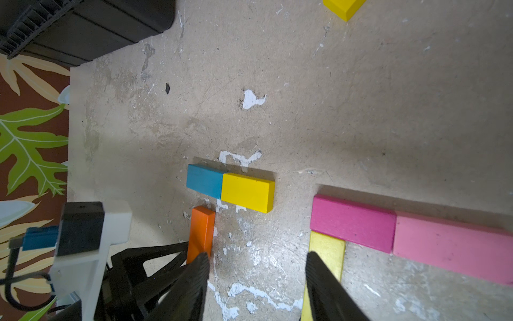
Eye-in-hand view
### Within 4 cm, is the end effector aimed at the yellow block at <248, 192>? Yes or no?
Yes.

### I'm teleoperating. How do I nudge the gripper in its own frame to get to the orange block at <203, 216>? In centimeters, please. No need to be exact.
Measured from the fingertips in gripper coordinates, the orange block at <203, 216> lies 7 cm left, 8 cm down and 11 cm forward.

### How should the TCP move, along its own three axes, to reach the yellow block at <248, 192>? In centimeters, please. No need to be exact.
Go 1 cm left, 3 cm down and 10 cm forward.

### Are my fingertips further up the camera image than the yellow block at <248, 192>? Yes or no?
No.

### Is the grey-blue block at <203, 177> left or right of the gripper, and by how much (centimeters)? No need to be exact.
Maybe 7 cm left.

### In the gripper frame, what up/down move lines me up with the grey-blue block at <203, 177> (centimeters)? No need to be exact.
Move the gripper 3 cm down.

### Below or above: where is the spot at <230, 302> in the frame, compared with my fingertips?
The spot at <230, 302> appears below the fingertips in the frame.

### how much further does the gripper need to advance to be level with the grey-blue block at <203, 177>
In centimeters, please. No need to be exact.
13 cm.

